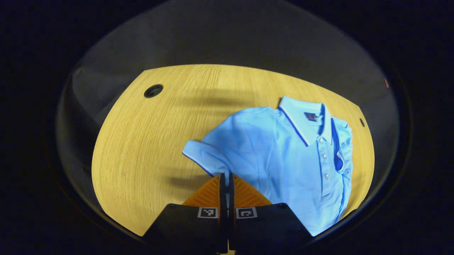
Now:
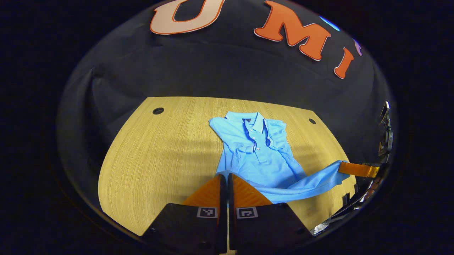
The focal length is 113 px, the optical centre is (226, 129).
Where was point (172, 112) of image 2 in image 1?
[178, 90]
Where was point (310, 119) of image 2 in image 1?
[360, 118]
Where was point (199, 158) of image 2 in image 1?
hidden
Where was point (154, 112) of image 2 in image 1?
[147, 93]
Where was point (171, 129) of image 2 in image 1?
[172, 132]
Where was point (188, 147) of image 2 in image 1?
hidden
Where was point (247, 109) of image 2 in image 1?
[305, 92]
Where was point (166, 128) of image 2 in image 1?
[163, 130]
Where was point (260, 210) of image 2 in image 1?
on the gripper
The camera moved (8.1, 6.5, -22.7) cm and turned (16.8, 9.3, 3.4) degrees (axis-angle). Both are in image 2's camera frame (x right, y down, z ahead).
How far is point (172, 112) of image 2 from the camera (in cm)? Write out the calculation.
Match in image 1: (178, 90)
Lens distortion: too large to triangulate
Estimated depth ≈ 46.3 cm
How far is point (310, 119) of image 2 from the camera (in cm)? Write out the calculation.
Match in image 1: (360, 118)
Lens distortion: too large to triangulate
Estimated depth ≈ 58.4 cm
